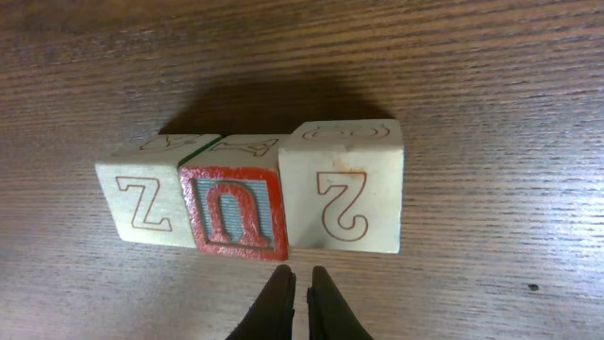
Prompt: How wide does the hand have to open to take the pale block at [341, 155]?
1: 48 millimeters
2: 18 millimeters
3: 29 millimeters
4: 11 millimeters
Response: 3

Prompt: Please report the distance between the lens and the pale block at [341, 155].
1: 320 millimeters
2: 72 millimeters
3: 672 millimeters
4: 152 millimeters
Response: 2

